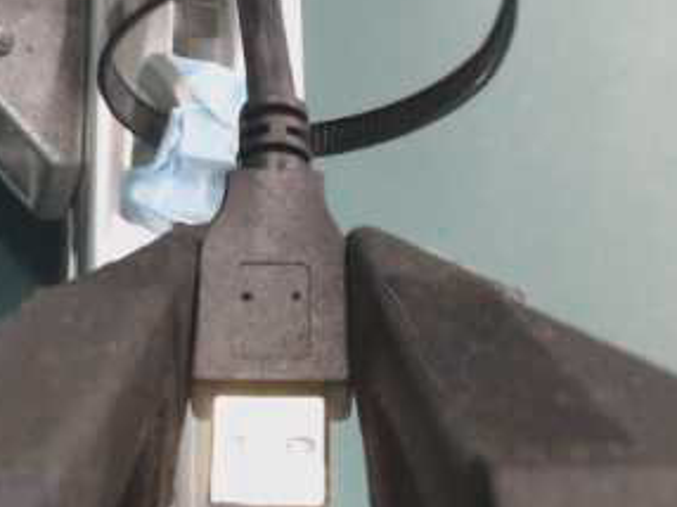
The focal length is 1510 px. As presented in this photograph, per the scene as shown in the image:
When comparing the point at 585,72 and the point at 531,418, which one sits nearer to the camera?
the point at 531,418

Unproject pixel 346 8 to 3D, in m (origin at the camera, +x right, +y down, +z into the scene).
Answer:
(0.001, -0.040, 0.247)

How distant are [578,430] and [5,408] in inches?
1.34

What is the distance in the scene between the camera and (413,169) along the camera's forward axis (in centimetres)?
24.0

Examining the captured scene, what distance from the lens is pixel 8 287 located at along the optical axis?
0.21m

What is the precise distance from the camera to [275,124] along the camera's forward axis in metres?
0.16

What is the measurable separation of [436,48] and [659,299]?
5.4cm

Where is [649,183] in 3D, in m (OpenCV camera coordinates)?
(0.051, -0.012, 0.254)

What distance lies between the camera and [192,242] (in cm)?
15.4

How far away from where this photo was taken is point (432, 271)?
5.27 inches

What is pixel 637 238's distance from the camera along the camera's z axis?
249 mm

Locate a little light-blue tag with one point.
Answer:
(185, 145)

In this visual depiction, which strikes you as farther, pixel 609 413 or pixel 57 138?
pixel 57 138

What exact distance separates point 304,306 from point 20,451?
0.07 m

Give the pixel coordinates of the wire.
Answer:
[268, 287]

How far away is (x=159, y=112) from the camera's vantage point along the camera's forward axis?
0.617 feet

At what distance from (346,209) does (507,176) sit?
0.095 feet

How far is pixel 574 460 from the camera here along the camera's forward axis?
0.08 m

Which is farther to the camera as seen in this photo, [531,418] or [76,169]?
[76,169]
